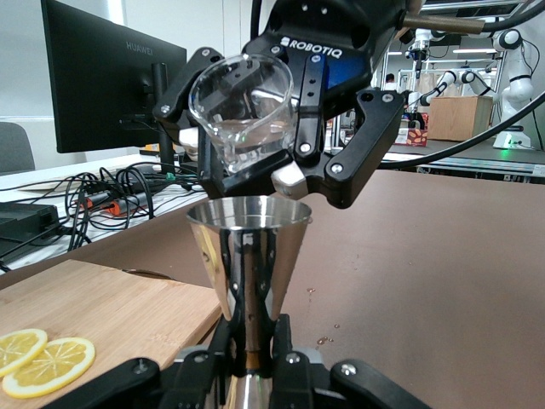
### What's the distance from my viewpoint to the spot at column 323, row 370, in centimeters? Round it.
12

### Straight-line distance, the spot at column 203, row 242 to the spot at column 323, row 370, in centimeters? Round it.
6

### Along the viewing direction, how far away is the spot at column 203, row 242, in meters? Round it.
0.11

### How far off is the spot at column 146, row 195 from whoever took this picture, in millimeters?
688

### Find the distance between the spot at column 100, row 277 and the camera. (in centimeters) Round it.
40

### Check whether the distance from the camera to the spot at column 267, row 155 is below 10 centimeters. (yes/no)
No

